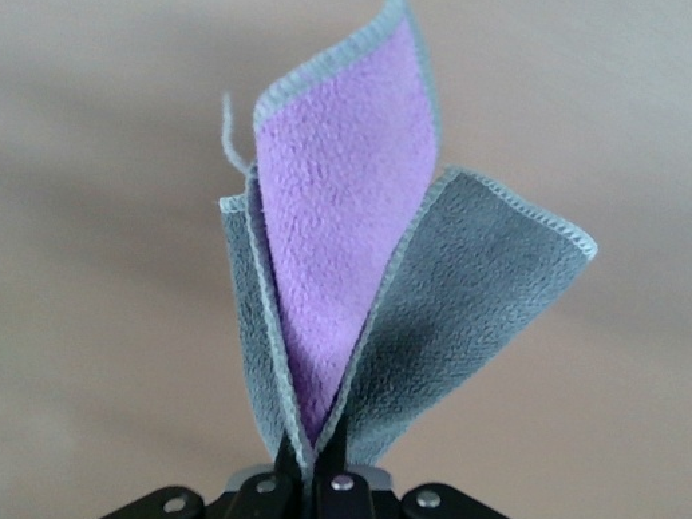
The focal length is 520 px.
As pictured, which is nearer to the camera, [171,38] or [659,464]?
[171,38]

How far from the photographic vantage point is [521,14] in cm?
34.5

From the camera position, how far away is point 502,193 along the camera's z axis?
197 mm

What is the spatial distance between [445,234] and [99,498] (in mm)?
614

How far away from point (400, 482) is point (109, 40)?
0.48 metres

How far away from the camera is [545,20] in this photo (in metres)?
0.34

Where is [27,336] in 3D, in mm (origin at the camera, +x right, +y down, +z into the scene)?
(-338, 82, 551)

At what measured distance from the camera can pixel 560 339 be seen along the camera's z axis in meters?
0.43

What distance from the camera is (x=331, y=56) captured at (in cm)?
14.6

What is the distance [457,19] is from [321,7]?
0.10m

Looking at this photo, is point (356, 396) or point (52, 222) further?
point (52, 222)

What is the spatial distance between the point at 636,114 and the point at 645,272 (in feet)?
0.40

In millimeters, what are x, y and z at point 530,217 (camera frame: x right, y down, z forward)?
(68, -16, 189)

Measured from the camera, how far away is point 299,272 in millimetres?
160

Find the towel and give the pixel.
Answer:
(364, 262)

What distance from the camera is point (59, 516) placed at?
64.8cm

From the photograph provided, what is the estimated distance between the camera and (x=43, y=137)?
1.499 feet

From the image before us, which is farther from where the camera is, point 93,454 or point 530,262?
point 93,454
